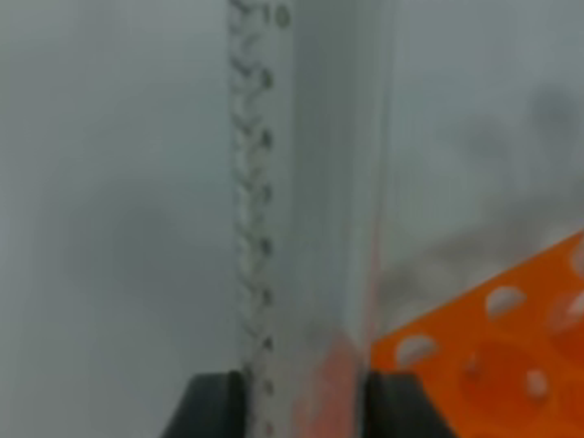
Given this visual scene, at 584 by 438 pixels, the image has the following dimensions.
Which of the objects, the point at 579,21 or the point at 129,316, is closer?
the point at 129,316

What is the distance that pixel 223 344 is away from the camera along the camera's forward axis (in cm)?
35.9

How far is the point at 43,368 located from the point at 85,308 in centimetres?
2.6

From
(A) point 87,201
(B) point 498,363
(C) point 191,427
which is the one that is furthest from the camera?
(A) point 87,201

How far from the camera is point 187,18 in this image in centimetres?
42.1

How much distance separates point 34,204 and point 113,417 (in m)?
0.09

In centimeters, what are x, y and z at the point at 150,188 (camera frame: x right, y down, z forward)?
(-5.5, -1.2, 38.2)

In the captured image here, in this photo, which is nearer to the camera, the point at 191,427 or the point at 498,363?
the point at 191,427

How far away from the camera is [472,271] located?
385 mm

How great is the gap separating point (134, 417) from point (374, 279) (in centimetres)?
10.0

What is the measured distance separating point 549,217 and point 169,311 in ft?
0.52

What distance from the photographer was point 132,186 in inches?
15.03

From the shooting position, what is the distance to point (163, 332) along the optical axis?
35.7 centimetres

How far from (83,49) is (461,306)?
0.19 metres

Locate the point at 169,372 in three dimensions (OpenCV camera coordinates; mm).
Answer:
(-43, 54, 351)

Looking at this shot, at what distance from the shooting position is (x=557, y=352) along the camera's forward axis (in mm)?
338

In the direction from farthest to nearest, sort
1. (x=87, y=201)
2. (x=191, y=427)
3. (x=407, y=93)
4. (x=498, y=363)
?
(x=407, y=93)
(x=87, y=201)
(x=498, y=363)
(x=191, y=427)

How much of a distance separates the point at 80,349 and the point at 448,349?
0.13 m

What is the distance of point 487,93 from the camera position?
42.6cm

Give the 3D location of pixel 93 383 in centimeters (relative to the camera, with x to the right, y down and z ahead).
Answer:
(-6.9, 5.7, 34.5)

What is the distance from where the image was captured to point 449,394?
329 mm

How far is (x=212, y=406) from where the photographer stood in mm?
106
